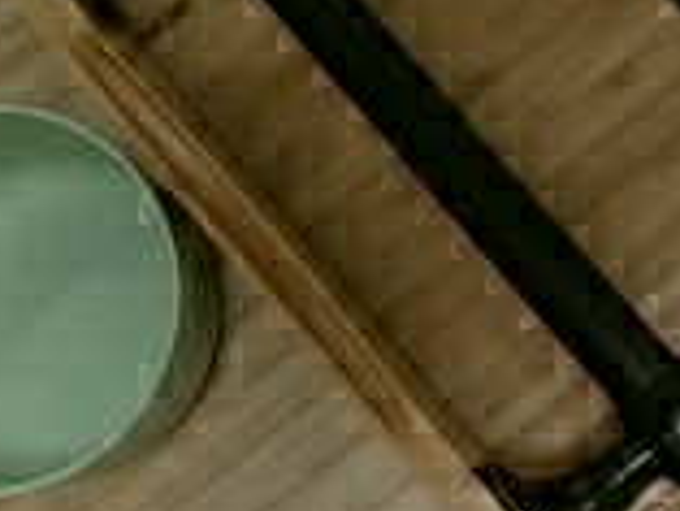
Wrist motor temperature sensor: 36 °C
Is the spot at x=71, y=452 in front of the spot at x=352, y=326, as seen from the camera? Answer yes or no. -> No.
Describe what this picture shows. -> A blurry close-up shows part of a green round object on the left, a light brown wooden edge running diagonally, and a long black bar over a wood-grain surface.
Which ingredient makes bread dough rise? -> Yeast
The spot at x=634, y=439 — depth in mm? Just the number. -> 354
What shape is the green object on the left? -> It looks round, though part of it is cut off by the edge of the photo.
Guess how far the point at x=452, y=171 is from the lens. Measure in mm. Just the number. -> 378
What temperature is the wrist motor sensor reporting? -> The wrist motor sensor reports 36 °C.
